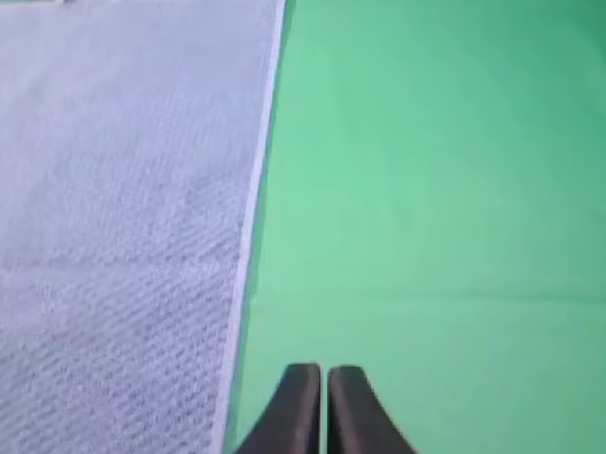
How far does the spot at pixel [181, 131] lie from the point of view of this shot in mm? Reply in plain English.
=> Around 530 mm.
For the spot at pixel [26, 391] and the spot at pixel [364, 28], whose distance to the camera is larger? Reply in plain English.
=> It's the spot at pixel [364, 28].
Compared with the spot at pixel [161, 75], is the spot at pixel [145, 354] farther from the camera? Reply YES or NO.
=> NO.
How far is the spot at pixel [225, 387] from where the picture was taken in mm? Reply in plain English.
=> Roughly 383 mm.
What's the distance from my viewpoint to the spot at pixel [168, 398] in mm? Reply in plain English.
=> I'd say 382 mm.
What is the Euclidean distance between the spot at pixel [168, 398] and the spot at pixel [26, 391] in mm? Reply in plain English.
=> About 88 mm.
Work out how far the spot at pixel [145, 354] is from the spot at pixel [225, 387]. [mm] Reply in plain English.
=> 56 mm
